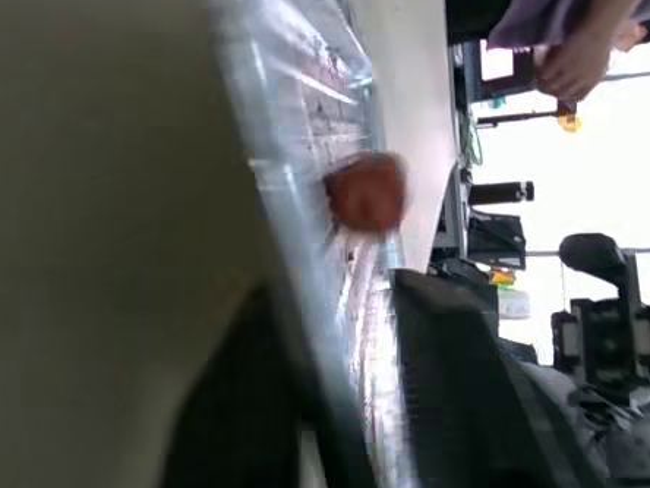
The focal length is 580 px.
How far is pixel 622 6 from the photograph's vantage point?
873 mm

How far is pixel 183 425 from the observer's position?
0.066m

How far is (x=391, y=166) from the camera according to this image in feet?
0.302

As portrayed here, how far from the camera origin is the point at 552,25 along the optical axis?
2.954ft

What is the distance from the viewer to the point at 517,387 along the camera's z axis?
0.066 metres

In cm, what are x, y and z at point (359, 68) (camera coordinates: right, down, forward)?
(0.9, -4.5, 14.7)

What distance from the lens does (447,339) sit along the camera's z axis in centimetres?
6.9

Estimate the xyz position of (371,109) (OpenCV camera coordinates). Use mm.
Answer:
(12, -35, 151)

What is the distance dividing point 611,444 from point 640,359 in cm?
5.6

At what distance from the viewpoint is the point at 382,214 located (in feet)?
0.294

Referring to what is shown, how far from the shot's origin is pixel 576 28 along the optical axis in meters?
0.900

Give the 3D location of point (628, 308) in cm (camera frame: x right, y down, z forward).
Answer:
(18.3, 3.9, 35.2)

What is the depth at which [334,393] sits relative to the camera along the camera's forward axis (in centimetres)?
6.9
